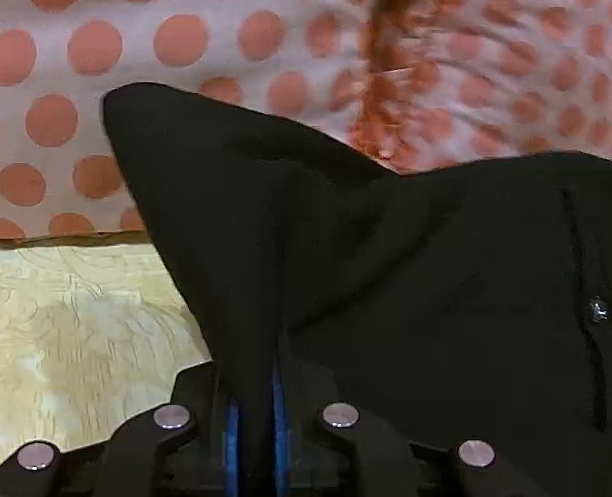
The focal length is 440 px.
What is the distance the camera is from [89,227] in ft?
0.78

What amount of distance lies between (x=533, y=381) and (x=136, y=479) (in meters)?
0.14

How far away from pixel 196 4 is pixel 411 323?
179 mm

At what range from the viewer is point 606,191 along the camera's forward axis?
8.42 inches

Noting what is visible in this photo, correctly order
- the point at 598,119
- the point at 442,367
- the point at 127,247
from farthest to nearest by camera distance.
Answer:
the point at 598,119 > the point at 127,247 > the point at 442,367

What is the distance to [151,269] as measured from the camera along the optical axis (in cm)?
24.9

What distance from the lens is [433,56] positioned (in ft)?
1.03

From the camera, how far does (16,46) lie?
0.16m

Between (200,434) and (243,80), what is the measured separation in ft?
0.64

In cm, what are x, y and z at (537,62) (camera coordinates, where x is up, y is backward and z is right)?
(13.6, -27.8, 18.0)

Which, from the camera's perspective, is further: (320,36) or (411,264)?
(320,36)

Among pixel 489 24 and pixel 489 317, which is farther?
pixel 489 24

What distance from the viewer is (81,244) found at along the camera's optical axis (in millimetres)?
245

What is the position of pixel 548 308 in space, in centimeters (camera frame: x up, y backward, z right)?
(-2.6, -16.1, 10.1)

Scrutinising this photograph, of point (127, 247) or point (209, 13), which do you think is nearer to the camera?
point (209, 13)

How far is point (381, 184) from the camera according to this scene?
0.17 meters

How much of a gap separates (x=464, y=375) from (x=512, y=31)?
0.26 metres

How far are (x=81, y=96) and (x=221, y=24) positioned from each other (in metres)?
0.08

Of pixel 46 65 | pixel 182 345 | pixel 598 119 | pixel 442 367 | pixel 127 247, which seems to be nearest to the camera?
pixel 442 367

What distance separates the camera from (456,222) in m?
0.17

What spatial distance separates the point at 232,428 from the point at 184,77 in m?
0.19

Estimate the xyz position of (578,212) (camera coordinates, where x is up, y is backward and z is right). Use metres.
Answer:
(0.016, -0.197, 0.143)

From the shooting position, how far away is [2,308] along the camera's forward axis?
0.656 feet
